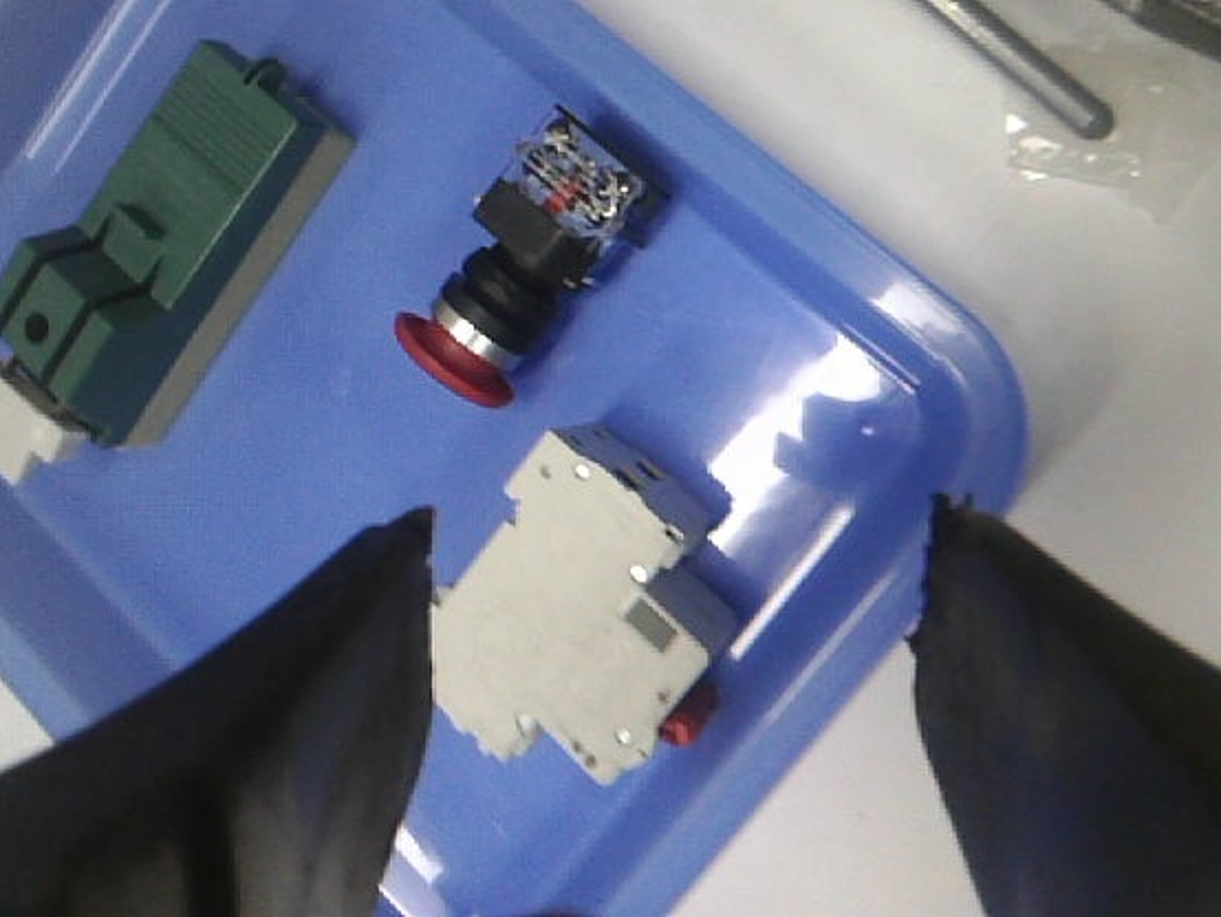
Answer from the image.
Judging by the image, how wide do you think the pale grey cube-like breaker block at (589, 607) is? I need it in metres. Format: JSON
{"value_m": 0.062}
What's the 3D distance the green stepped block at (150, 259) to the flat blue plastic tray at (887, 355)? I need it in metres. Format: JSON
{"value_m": 0.210}
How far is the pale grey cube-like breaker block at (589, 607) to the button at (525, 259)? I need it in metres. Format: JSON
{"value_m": 0.090}
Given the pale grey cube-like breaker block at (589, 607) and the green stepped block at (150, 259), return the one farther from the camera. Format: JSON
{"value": "green stepped block"}
